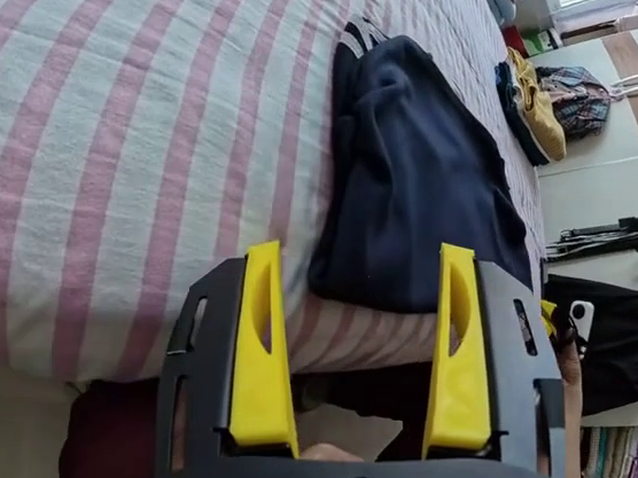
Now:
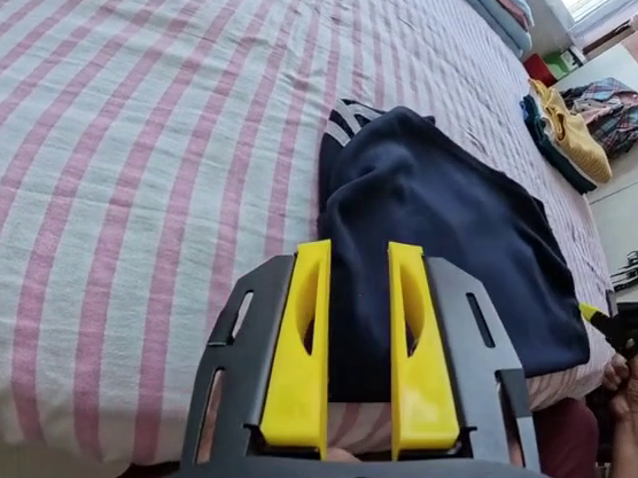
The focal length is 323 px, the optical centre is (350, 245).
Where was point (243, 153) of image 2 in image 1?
[264, 42]
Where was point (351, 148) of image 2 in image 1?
[365, 62]
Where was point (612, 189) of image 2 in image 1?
[560, 168]
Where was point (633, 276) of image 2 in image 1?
[564, 252]
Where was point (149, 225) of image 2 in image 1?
[167, 94]
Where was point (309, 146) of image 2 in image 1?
[324, 53]
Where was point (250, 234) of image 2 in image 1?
[268, 126]
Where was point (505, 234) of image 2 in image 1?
[475, 180]
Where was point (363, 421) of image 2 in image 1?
[352, 333]
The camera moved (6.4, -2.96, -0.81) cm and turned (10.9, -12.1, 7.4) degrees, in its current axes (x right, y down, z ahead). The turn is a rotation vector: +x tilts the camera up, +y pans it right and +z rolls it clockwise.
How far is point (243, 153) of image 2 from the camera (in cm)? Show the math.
Match in image 1: (264, 42)
Lens distortion: too large to triangulate
Depth ~ 28.9 cm
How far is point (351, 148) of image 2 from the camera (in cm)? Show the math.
Match in image 1: (365, 62)
Lens distortion: too large to triangulate
Depth ~ 32.7 cm
